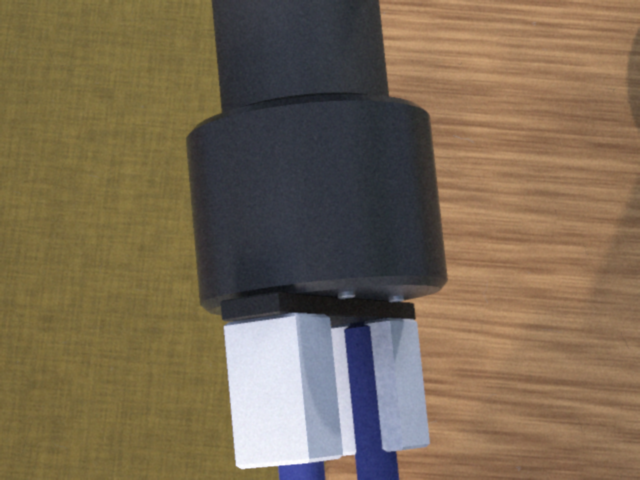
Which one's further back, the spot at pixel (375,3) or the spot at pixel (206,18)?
the spot at pixel (206,18)
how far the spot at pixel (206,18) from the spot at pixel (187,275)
0.296 metres
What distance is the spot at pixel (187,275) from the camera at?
1.525 metres
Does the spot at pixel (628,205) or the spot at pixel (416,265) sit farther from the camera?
the spot at pixel (628,205)
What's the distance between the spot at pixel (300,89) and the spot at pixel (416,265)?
0.062 metres
